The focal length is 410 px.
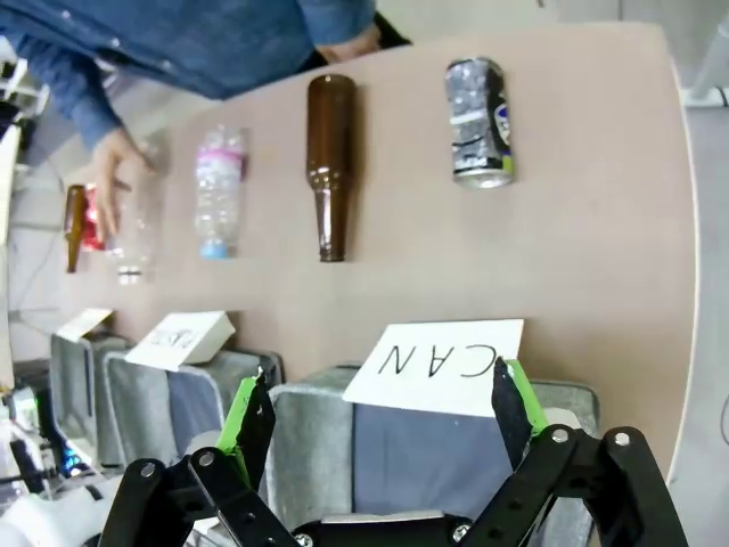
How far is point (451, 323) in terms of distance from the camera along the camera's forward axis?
383 millimetres

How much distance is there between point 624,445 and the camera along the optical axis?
90 mm

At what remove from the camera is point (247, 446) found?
0.121 metres

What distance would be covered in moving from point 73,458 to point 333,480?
2.282 meters

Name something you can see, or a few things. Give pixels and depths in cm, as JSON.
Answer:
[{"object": "silver-grey can", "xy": [478, 122], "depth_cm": 32.4}, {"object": "grey basket", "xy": [303, 452], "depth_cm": 40.6}]

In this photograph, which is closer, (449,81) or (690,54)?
(449,81)

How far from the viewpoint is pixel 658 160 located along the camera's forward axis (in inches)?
11.31

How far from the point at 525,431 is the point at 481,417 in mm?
269

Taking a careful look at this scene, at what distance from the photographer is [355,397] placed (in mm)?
314

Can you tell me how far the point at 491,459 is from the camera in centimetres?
35.5

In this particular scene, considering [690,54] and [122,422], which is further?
[690,54]

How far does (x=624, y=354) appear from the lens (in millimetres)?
305

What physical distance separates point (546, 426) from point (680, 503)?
4.392 feet

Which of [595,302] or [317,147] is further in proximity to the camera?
[317,147]

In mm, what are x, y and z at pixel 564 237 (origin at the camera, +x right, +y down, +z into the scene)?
(174, -38, 332)

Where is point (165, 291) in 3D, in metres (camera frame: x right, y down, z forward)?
(-0.313, 0.015, 0.601)

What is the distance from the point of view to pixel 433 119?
15.38 inches

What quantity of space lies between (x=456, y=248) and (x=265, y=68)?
40.4cm
